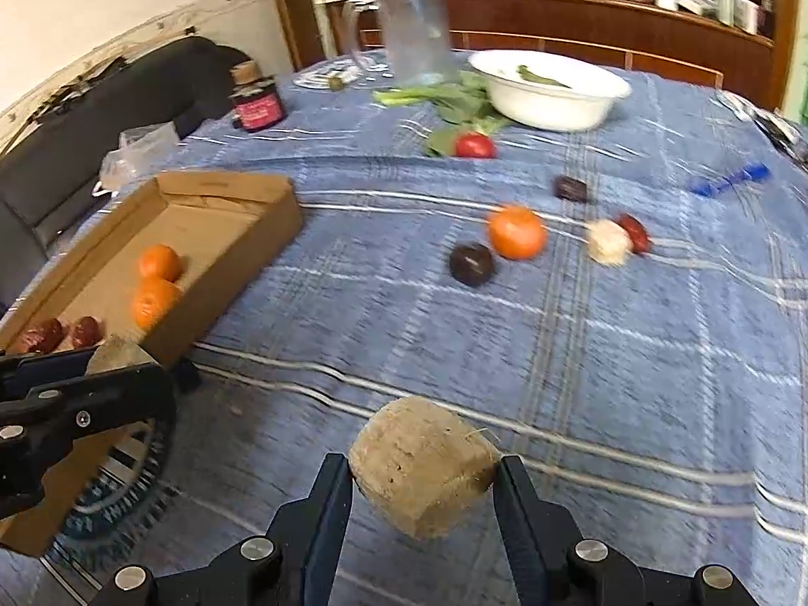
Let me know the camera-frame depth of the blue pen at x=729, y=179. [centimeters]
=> about 28.5 cm
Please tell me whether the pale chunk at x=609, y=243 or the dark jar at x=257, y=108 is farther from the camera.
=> the dark jar
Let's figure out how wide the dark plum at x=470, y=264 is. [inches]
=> about 1.1 in
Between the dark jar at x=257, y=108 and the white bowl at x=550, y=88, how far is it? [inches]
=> about 13.6 in
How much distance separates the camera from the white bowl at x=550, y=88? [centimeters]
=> about 29.8 cm
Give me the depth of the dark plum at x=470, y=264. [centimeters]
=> about 23.3 cm
